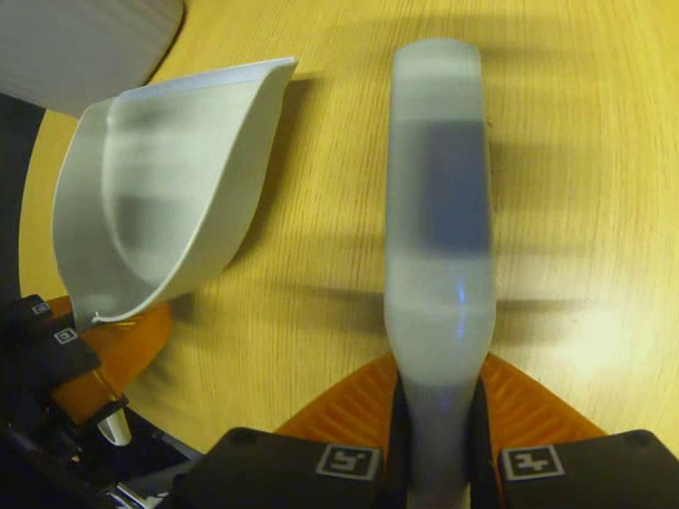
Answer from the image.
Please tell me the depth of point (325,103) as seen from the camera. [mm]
Depth: 194 mm.

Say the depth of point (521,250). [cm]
15.4 cm from the camera.

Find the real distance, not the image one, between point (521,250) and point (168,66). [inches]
It's about 13.2 in.

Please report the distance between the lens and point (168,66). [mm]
Estimated at 262 mm.

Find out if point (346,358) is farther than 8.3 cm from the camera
Yep.

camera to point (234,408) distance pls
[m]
0.221 m, roughly.

